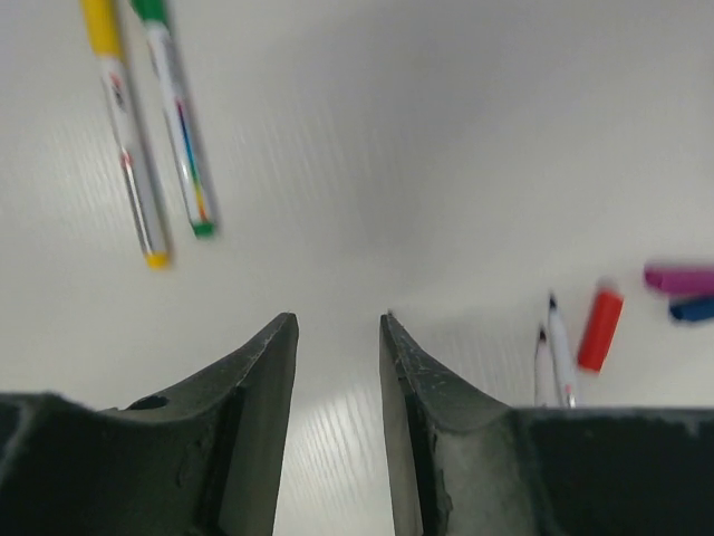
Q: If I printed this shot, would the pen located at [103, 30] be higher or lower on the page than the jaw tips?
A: higher
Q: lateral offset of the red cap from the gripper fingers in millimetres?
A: 123 mm right
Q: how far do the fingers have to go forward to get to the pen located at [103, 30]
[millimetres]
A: 129 mm
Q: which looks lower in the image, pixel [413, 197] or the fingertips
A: the fingertips
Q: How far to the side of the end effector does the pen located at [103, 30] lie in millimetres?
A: 119 mm left
